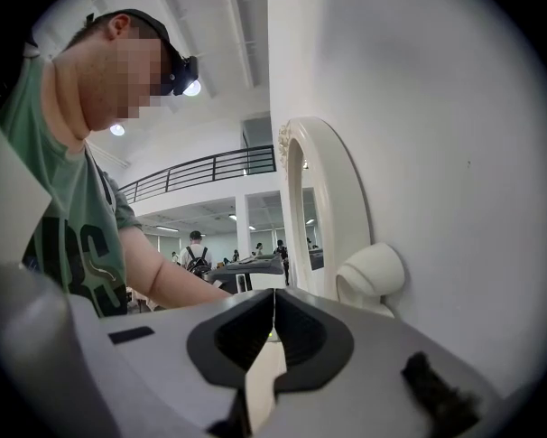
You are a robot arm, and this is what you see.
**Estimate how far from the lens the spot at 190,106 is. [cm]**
317.0 cm

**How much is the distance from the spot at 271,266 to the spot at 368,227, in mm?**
1036 mm

